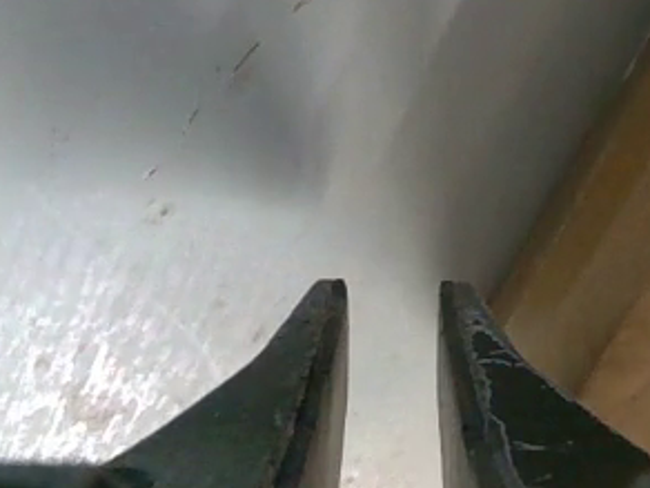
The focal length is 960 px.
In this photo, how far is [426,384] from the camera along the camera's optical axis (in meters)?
0.219

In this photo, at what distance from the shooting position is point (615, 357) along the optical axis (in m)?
0.140

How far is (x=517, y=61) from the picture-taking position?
16.7cm

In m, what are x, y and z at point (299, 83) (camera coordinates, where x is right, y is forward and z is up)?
(-0.003, 0.139, 0.023)

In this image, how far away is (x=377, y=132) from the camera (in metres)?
0.155

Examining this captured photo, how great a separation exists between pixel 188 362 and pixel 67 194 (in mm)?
45

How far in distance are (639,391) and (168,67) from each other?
0.082m

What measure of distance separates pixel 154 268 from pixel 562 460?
7.9cm

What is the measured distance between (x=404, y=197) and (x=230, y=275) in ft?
0.118

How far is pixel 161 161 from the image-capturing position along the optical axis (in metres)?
0.132

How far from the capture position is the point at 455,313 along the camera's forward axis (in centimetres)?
12.5

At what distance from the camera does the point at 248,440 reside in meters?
0.087

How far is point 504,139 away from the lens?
17.9 centimetres

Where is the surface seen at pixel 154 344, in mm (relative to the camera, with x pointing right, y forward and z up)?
(-26, 154, -15)

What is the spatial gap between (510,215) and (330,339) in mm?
88

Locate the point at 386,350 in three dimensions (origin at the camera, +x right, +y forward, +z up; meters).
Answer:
(0.013, 0.199, -0.022)

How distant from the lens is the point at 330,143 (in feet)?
0.494
